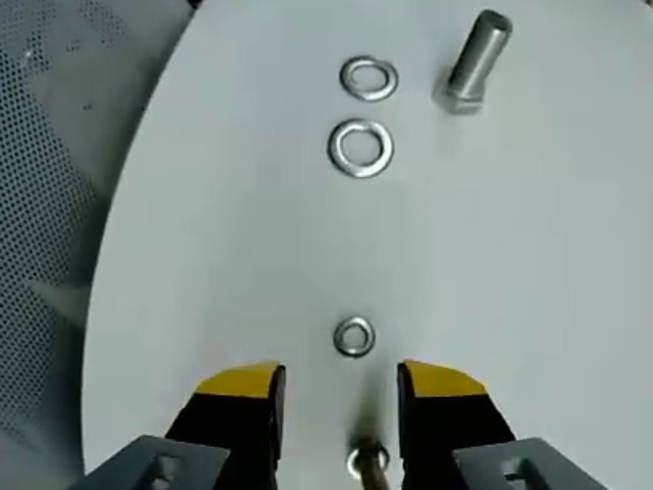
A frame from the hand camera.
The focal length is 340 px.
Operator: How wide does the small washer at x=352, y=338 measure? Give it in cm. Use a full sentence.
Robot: The small washer at x=352, y=338 is roughly 2.0 centimeters across.
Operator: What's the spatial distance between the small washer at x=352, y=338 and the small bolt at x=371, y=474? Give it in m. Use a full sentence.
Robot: From the small washer at x=352, y=338 to the small bolt at x=371, y=474 it is 0.066 meters.
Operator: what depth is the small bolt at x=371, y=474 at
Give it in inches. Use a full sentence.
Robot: Relative to the camera, the small bolt at x=371, y=474 sits at a depth of 4.3 inches.
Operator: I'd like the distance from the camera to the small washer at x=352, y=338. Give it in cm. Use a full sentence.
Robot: Looking through the camera, the small washer at x=352, y=338 is about 15.2 centimeters away.
